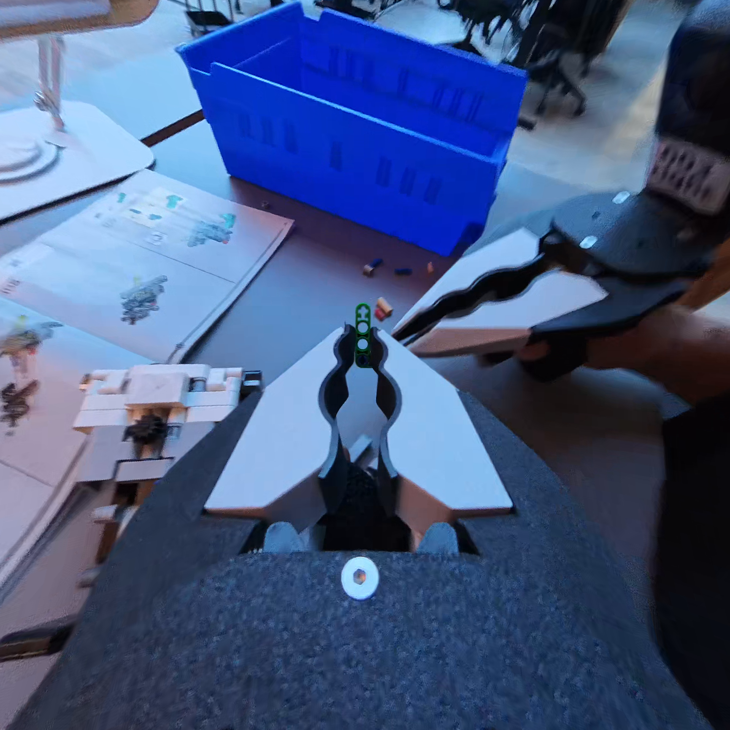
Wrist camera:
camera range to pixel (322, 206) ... 331 mm
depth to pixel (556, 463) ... 227 mm
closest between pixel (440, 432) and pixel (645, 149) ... pixel (440, 432)
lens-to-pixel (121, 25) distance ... 248 mm
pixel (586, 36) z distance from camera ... 2126 mm
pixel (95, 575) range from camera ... 133 mm
